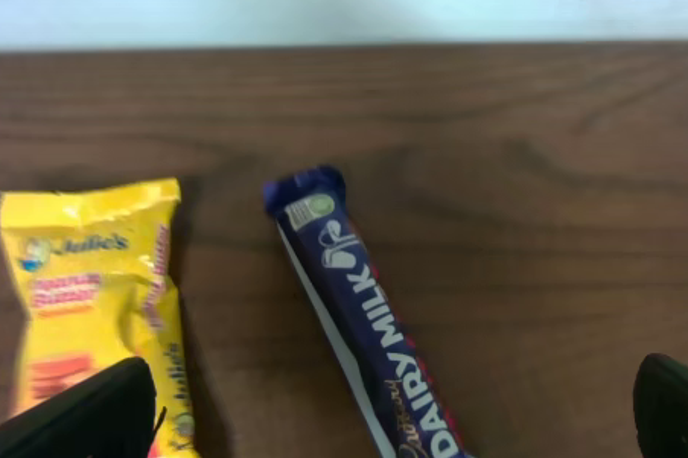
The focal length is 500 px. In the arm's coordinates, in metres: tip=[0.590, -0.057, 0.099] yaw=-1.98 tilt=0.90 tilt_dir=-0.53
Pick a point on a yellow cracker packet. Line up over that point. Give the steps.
Yellow cracker packet: pixel (84, 239)
Going straight down, the gripper lands at: (345, 427)
Error right in the image ≈ -0.101 m
Error up in the image ≈ 0.061 m
Image right, in the arm's axes = (cos(yaw), sin(yaw)) = (cos(-1.98), sin(-1.98)) = (-0.398, -0.917)
Image up, in the arm's axes = (-sin(yaw), cos(yaw)) = (0.917, -0.398)
Move = error right * image right + error up * image up = -0.101 * (-0.398, -0.917) + 0.061 * (0.917, -0.398) = (0.096, 0.068) m
Target = tip + move = (0.590, -0.057) + (0.096, 0.068) = (0.686, 0.011) m
Length of the move = sqrt(0.096^2 + 0.068^2) = 0.118 m
Lined up before the move (within 0.02 m)? 0.118 >= 0.02, so no
